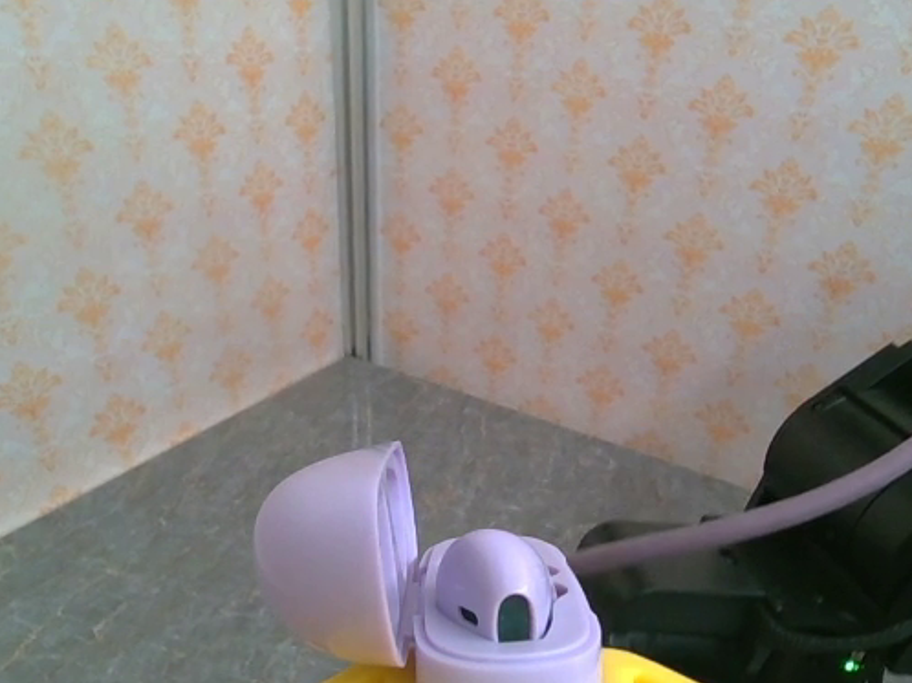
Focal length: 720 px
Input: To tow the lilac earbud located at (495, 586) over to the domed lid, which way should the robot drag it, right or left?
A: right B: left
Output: B
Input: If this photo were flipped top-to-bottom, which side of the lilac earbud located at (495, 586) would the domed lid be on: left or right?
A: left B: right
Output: A
